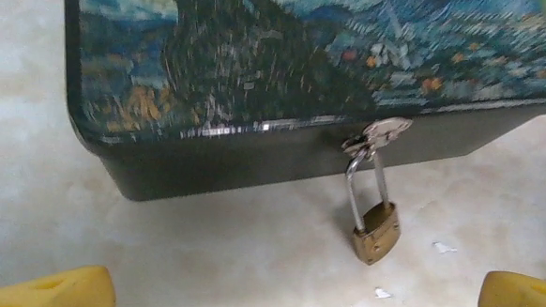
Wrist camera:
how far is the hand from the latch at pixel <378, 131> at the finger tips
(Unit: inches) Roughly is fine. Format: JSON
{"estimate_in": 3}
